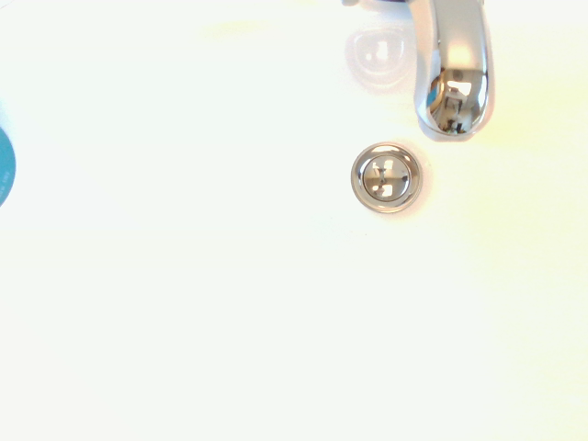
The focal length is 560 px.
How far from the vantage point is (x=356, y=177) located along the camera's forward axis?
47.5cm

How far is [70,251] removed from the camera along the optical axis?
483mm

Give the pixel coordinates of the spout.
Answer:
(455, 82)

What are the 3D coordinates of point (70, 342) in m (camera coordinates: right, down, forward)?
(-0.190, 0.107, 0.475)

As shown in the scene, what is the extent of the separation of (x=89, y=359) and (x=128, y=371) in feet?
0.113

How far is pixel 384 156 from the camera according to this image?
0.475 meters

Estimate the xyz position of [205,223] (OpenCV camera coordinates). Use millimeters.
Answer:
(-77, 7, 480)

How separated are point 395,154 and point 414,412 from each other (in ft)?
0.702

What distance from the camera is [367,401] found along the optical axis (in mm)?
462

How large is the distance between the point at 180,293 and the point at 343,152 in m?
0.184

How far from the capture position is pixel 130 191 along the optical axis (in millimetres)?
485

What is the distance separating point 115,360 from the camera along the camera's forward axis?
1.548 feet

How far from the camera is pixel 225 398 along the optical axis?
46.6 cm

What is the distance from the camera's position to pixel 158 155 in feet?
1.595

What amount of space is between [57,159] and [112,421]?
228 millimetres
